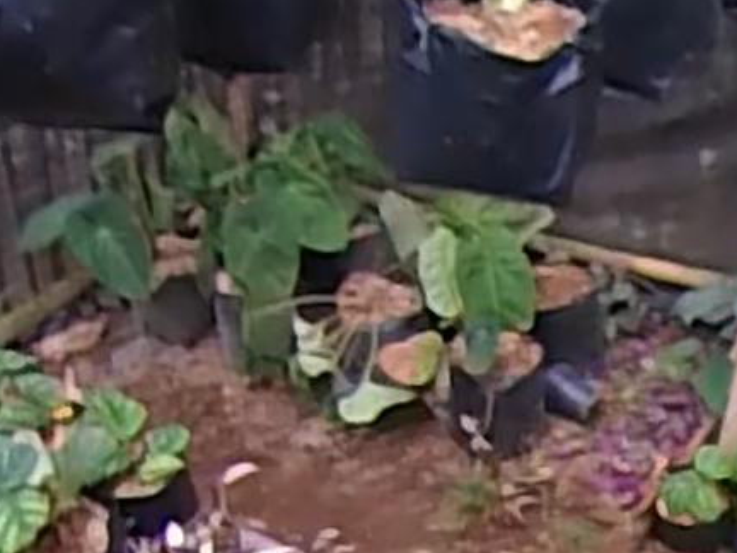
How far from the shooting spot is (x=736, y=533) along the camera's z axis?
9.248ft

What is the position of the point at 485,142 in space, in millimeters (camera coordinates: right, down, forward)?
(84, -96, 971)

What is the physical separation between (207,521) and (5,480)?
0.288 meters

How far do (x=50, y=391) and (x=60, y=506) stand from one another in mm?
256

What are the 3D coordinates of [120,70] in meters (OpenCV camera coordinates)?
(-0.183, -0.152, 1.018)

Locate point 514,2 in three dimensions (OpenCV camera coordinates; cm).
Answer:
(11.1, -20.8, 102.8)

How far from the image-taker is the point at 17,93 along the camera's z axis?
3.368 feet

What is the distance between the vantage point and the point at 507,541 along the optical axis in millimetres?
2917

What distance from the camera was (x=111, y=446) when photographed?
203.5 centimetres

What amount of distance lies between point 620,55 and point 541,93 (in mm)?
203

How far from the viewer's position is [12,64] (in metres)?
1.004

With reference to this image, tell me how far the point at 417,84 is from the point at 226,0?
0.237m

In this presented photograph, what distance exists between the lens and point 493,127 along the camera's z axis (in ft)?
3.186

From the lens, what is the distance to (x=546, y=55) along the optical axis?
3.230ft

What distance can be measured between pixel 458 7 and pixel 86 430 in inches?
45.22

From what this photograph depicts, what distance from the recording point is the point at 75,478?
6.417 feet

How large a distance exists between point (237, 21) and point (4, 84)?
220mm

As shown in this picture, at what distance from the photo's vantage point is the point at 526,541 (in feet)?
9.556
